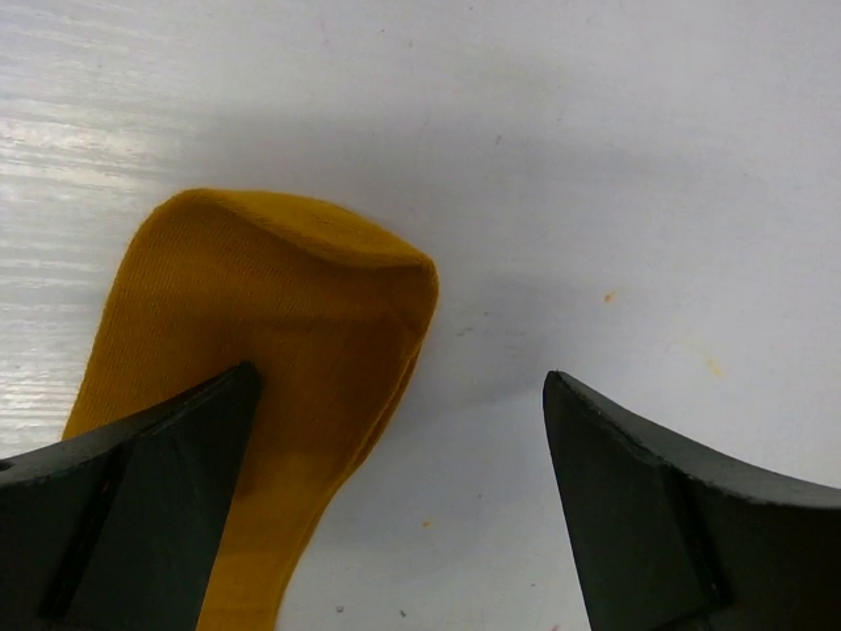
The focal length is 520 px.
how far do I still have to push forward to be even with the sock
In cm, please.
The forward offset of the sock from the gripper's fingertips along the approach axis is 1.7 cm.
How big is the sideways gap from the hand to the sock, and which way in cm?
The lateral offset of the sock from the gripper fingertips is 3.1 cm left.
